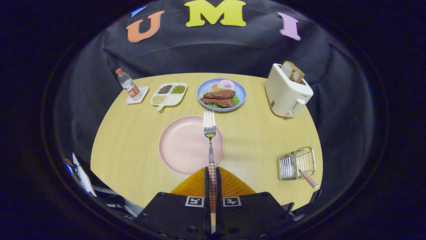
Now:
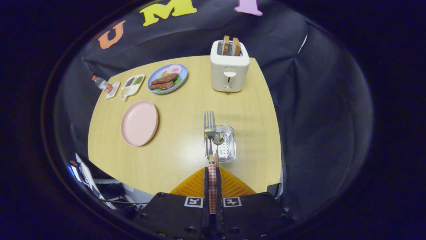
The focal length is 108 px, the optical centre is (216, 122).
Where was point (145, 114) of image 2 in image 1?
[198, 134]
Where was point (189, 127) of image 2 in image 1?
[259, 153]
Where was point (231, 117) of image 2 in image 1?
[292, 141]
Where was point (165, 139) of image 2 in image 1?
[232, 166]
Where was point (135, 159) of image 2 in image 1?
hidden
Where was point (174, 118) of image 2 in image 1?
[240, 142]
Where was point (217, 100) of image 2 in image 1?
[278, 124]
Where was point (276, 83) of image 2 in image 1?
hidden
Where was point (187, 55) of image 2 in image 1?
[229, 72]
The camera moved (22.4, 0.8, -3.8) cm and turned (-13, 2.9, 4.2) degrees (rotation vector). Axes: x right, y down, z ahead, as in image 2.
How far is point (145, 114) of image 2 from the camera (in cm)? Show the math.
Match in image 1: (198, 134)
Lens distortion: too large to triangulate
Depth ≈ 38.2 cm
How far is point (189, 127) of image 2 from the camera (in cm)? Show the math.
Match in image 1: (259, 153)
Lens distortion: too large to triangulate
Depth ≈ 37.6 cm
